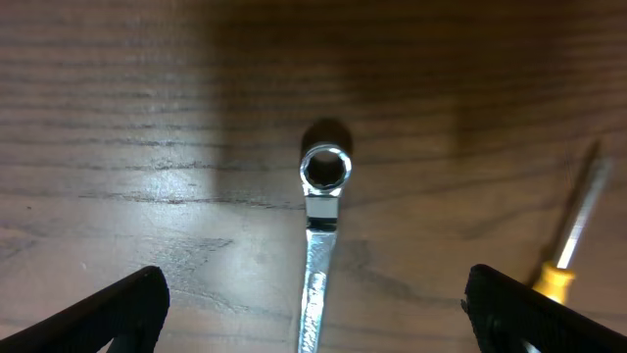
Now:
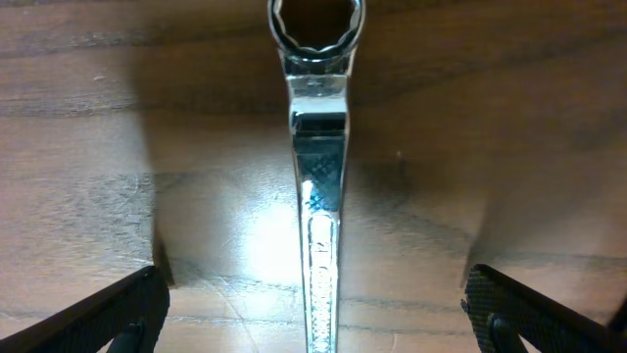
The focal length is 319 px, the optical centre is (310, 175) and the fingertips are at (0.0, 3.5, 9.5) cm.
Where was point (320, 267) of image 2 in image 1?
[312, 303]
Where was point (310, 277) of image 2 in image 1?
[305, 309]
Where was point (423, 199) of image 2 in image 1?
[377, 262]
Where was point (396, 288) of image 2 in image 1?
[359, 319]
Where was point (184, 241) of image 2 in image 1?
[221, 282]
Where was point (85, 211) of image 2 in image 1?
[159, 259]
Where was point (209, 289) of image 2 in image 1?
[231, 315]
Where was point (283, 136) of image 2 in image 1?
[295, 222]
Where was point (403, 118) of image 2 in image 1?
[366, 216]
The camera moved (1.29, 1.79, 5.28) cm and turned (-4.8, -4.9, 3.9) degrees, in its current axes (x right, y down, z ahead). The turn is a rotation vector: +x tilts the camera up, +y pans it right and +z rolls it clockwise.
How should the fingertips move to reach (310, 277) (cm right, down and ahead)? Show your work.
Same point in image 1: (305, 309)
Lens distortion: small
With the camera's turn undone = (305, 309) rotated by (4.8, 4.9, -3.9) degrees = (340, 278)
Shift in x = 340 − 310 = 30 px
Pixels from centre = 340 − 310 = 30 px
Depth = (focal length × move right − pixels from centre × move ahead) / shift = (319 × 1.29 − 30 × 5.28) / 30 = (411.51 − 158.4) / 30 = 253.11 / 30 = 8.4 cm
Right of the camera = (x − centre x) × depth / focal length = (310 − 310) × 8.4 / 319 = 0.0 cm
Down from the camera = (y − centre y) × depth / focal length = (277 − 175) × 8.4 / 319 = 2.7 cm
From the fingertips = (right, down, depth) − fingertips = (0.0, 2.7, 8.4) − (0.0, 3.5, 9.5) = (0.0, -0.8, -1.1) cm
Between the fingers? maybe
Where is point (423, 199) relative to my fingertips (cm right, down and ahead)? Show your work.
Same point in image 1: (377, 262)
Lens distortion: small
With the camera's turn undone = (377, 262) rotated by (4.8, 4.9, -3.9) degrees = (409, 230)
Shift in y = 230 − 199 = 31 px
Pixels from centre = 230 − 175 = 55 px
Depth = (focal length × move down − pixels from centre × move ahead) / shift = (319 × 1.79 − 55 × 5.28) / 31 = (571.01 − 290.4) / 31 = 280.61 / 31 = 9.1 cm
Right of the camera = (x − centre x) × depth / focal length = (423 − 310) × 9.1 / 319 = 3.2 cm
Down from the camera = (y − centre y) × depth / focal length = (199 − 175) × 9.1 / 319 = 0.7 cm
From the fingertips = (right, down, depth) − fingertips = (3.2, 0.7, 9.1) − (0.0, 3.5, 9.5) = (3.2, -2.8, -0.4) cm
Between the fingers? no
